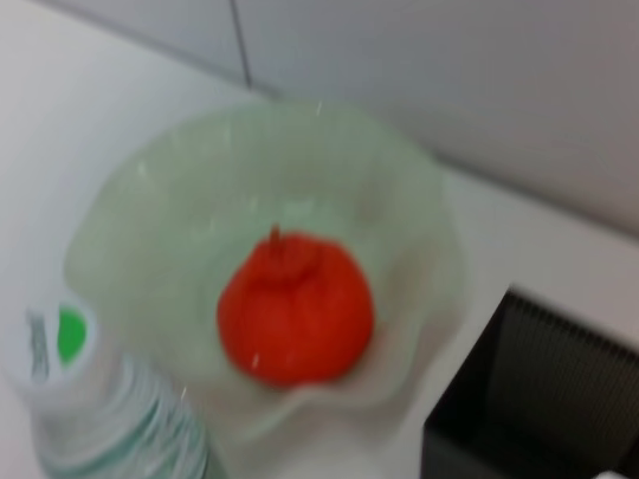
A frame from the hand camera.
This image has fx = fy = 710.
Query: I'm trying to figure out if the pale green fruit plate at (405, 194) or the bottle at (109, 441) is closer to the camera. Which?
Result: The bottle
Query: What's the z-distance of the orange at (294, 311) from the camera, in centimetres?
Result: ~36.7 centimetres
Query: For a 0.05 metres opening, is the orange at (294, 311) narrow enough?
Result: No
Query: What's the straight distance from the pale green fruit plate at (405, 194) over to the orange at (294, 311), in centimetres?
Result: ~10.4 centimetres
